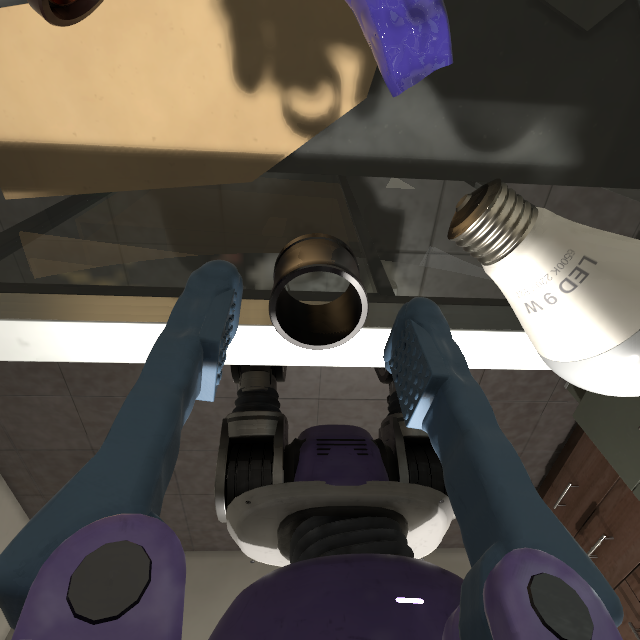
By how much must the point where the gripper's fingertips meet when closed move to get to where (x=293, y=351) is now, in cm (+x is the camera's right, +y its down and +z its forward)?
(-1.2, 1.6, 5.3)

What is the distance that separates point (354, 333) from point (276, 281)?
3.6cm

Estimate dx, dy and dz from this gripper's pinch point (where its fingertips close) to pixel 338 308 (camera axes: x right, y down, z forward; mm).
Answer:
(9, -4, 31)

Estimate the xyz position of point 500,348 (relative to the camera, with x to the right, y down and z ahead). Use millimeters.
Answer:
(91, 14, 193)

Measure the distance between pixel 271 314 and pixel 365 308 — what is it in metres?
0.04

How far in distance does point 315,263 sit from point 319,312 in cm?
4.1

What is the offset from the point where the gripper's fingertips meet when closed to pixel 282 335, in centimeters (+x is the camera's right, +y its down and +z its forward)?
(-1.3, 0.7, 1.0)

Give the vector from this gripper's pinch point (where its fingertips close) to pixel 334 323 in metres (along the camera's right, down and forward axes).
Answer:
(0.007, 0.002, 0.023)

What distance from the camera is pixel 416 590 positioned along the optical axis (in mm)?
413

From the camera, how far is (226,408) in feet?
4.75

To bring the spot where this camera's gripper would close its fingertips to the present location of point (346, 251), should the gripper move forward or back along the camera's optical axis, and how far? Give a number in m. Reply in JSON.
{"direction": "forward", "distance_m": 0.018}

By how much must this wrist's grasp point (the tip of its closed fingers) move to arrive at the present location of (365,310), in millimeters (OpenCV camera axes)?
(18, -3, 6)

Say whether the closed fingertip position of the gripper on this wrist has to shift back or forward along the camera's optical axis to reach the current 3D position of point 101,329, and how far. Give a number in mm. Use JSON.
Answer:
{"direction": "forward", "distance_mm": 42}

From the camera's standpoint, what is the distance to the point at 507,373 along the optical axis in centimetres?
140.6

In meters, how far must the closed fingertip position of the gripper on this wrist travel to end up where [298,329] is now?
0.02

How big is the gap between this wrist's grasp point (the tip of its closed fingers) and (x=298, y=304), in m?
0.04

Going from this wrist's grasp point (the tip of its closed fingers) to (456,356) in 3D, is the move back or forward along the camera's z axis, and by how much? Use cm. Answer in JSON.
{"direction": "back", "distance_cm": 2.0}

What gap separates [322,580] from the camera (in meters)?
0.42

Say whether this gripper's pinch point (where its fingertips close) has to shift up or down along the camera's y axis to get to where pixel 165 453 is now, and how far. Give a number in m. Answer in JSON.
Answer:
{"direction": "down", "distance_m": 0.026}

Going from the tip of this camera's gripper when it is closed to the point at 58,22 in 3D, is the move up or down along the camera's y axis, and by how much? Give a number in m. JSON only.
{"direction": "up", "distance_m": 0.079}
